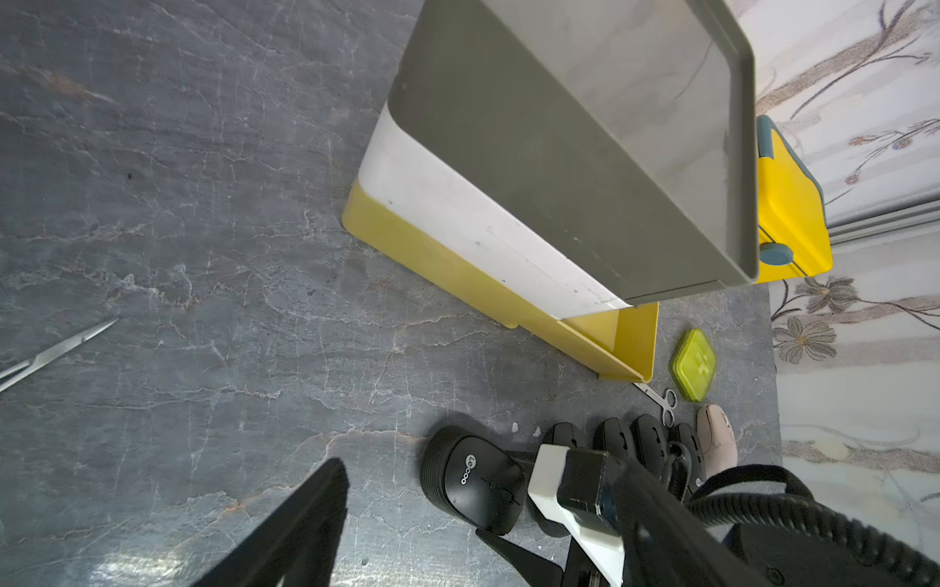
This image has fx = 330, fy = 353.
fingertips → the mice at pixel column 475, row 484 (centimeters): 19
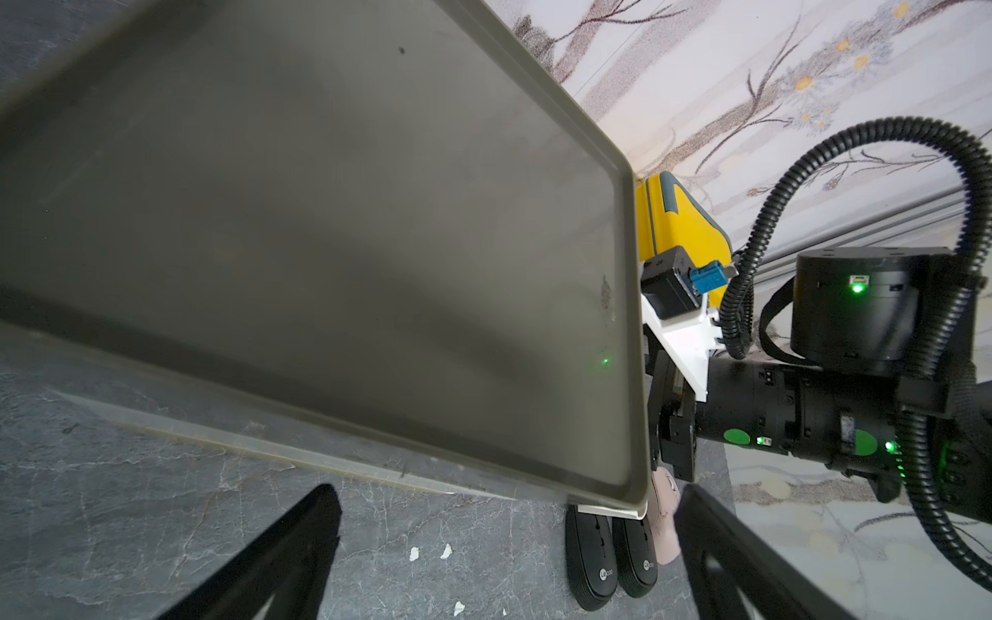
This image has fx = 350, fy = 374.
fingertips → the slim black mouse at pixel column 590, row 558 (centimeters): 34
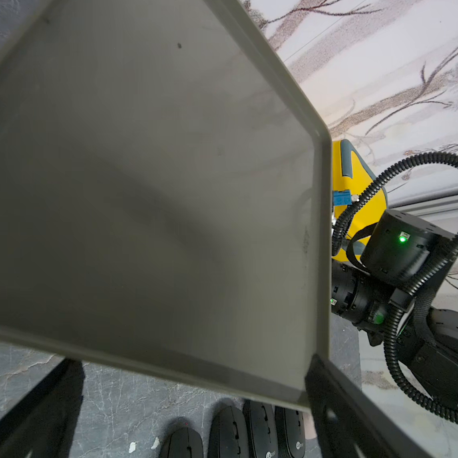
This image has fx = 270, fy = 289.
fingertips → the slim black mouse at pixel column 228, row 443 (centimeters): 33
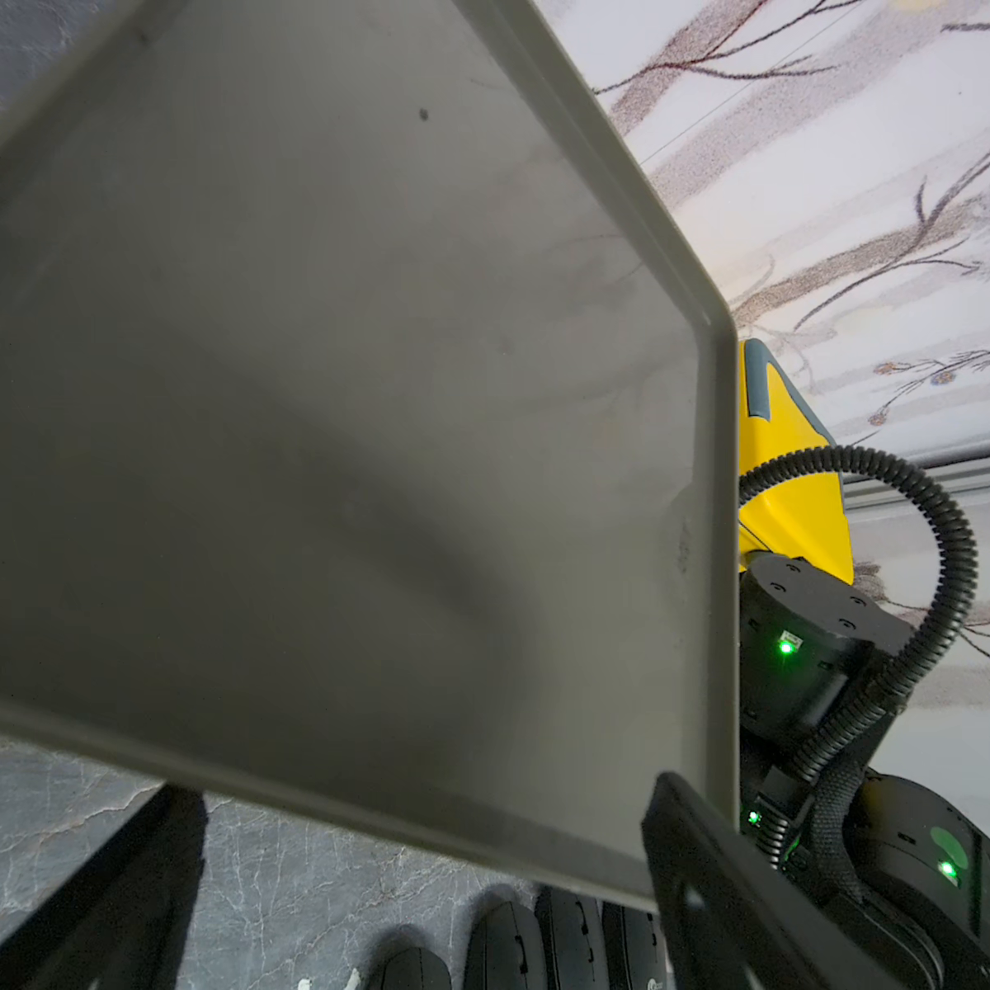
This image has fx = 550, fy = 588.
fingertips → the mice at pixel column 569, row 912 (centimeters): 38
